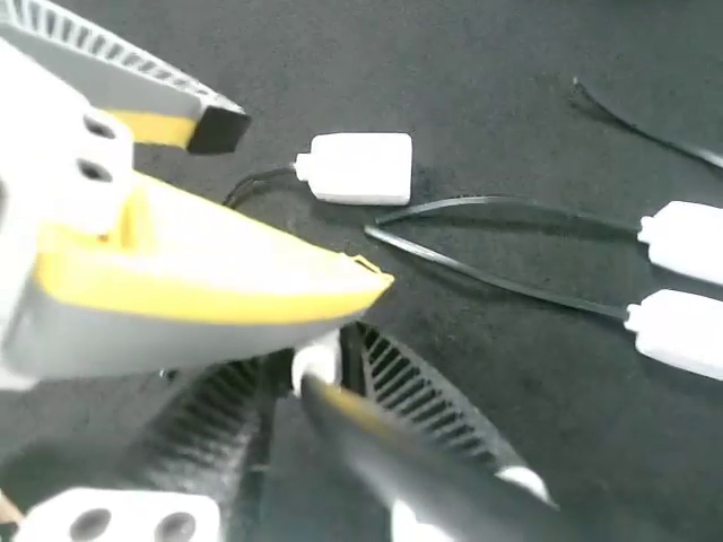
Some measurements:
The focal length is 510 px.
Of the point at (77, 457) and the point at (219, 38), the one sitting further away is the point at (219, 38).
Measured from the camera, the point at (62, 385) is 22.6 centimetres away.
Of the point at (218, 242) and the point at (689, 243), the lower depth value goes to the point at (218, 242).
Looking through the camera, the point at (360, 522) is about 20.5 centimetres away.
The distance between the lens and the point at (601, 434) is 21.7 centimetres.
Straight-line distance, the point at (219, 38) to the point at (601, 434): 28.8 centimetres.
